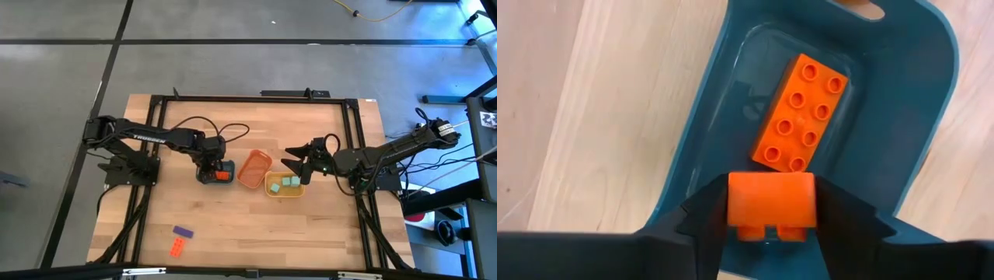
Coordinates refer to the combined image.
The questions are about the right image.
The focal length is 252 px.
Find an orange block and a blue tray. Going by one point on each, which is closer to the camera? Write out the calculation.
Orange block: pixel (773, 203), depth ≈ 9.0 cm
Blue tray: pixel (932, 117), depth ≈ 11.2 cm
Compare the depths: 9.0 < 11.2
Closer: orange block
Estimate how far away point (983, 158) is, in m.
0.231
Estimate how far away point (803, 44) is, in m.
0.171
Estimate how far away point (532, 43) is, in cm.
16.0
